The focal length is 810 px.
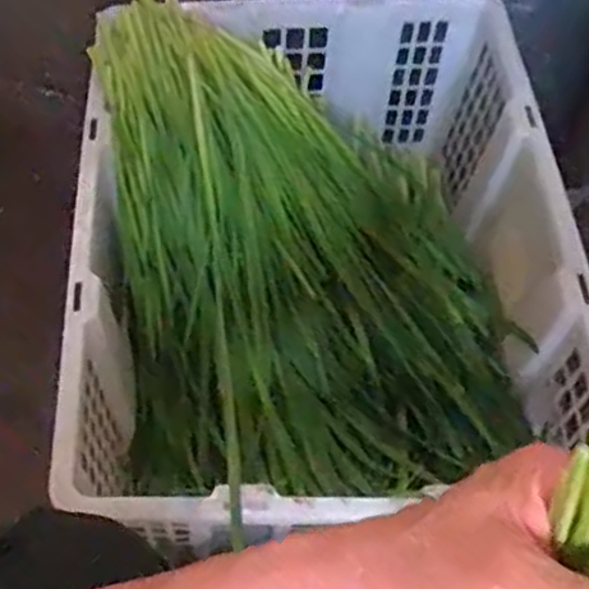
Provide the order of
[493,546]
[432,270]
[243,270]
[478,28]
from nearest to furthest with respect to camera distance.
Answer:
1. [493,546]
2. [243,270]
3. [432,270]
4. [478,28]

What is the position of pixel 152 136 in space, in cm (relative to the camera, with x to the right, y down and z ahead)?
(-10.6, -11.8, 60.8)

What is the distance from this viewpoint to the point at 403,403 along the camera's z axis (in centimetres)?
60.3

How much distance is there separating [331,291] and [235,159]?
121mm

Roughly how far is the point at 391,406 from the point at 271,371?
0.093 meters

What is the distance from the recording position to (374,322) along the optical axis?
621 mm

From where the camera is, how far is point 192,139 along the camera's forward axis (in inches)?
23.83

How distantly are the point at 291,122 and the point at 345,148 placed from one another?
0.054 metres

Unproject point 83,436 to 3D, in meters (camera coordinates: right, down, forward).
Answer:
(-0.129, 0.087, 0.479)

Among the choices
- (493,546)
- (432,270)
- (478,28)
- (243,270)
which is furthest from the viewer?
(478,28)

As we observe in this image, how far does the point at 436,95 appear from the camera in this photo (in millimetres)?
784

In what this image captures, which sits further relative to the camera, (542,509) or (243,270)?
(243,270)

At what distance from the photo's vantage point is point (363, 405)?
0.595m

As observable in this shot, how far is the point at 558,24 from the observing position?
2.944 ft

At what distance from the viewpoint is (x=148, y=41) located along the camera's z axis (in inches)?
24.61

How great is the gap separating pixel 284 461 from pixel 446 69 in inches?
15.76

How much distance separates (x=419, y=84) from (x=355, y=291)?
9.82 inches

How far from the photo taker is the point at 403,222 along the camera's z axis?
2.210 feet

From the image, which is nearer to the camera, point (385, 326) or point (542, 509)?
point (542, 509)

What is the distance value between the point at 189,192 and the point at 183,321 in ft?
0.309

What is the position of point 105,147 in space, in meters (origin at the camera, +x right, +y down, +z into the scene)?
(-0.143, -0.111, 0.611)

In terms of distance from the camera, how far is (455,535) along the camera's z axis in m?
0.267

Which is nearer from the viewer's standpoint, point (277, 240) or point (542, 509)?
point (542, 509)
